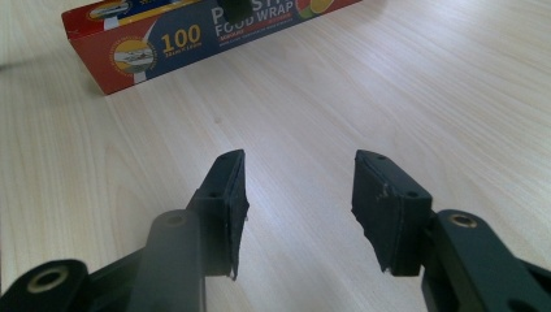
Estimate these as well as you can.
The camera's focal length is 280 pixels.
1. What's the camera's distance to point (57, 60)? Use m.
0.282 metres
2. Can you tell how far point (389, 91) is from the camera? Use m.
0.230 metres
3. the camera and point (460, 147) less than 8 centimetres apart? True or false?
false
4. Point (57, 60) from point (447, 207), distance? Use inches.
14.3 inches
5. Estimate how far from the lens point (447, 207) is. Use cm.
16.8 centimetres
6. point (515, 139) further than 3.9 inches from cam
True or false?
true
